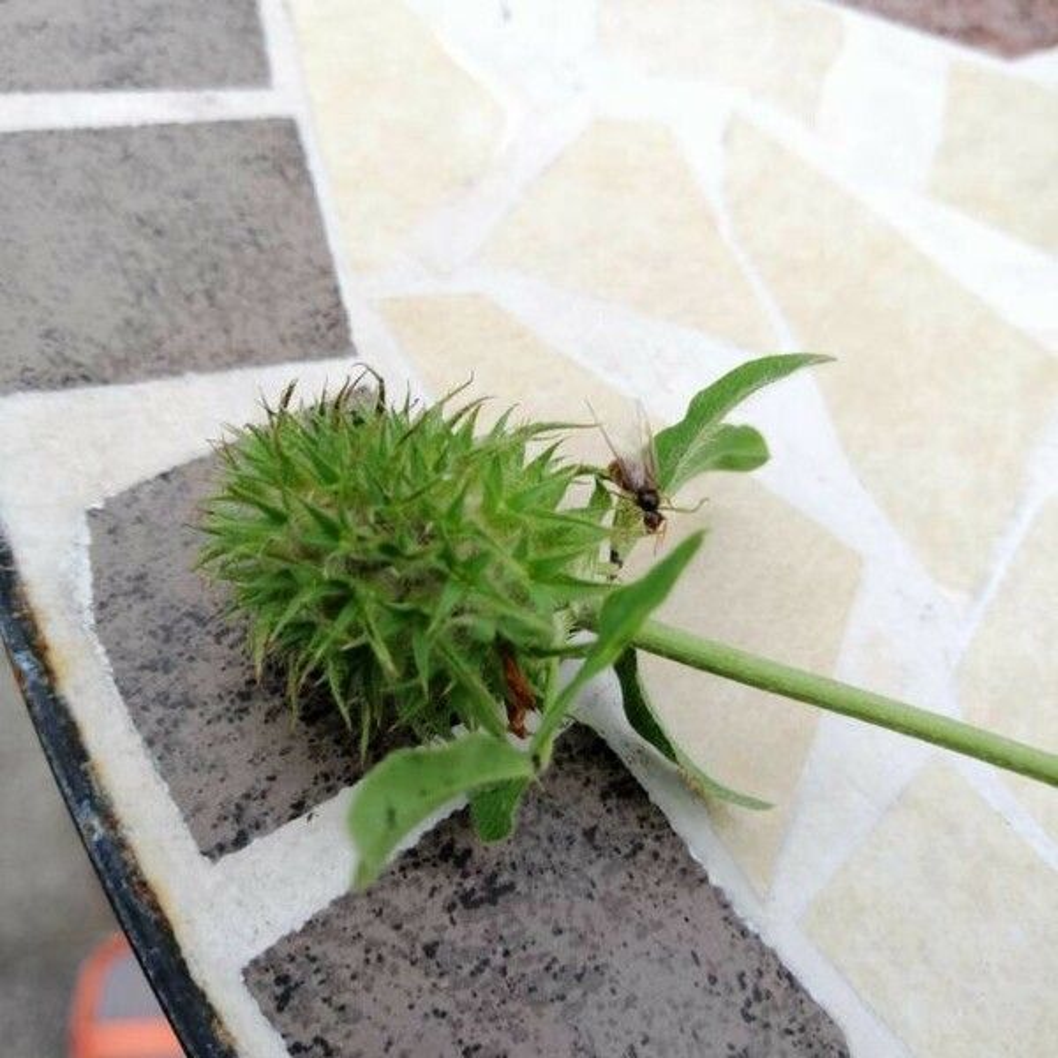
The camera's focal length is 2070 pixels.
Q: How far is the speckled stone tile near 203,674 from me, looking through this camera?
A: 17.5 centimeters
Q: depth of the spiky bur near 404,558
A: 15.1 centimeters
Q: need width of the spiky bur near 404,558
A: 2.5 centimeters
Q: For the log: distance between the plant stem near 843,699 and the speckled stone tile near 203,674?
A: 5.4 centimeters
